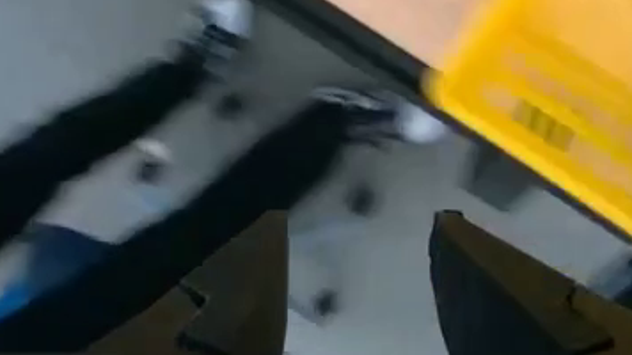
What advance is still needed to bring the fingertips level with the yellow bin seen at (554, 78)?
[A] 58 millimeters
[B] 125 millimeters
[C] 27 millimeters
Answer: B
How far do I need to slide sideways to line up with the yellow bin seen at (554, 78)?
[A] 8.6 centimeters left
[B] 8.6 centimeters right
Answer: B
